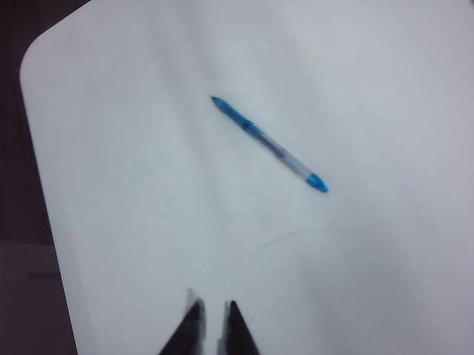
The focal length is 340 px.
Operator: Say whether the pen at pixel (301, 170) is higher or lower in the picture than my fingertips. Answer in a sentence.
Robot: The pen at pixel (301, 170) is higher in the picture.
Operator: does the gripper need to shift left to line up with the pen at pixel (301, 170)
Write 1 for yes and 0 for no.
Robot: 0
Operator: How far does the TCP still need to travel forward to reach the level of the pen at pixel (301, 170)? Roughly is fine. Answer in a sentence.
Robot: The gripper's remaining advance to be level with the pen at pixel (301, 170) is 19 centimeters.
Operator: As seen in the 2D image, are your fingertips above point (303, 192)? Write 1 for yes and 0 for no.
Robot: 0.
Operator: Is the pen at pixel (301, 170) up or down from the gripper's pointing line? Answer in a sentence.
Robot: To aim directly at the pen at pixel (301, 170), the end effector must shift, in its own frame, down.
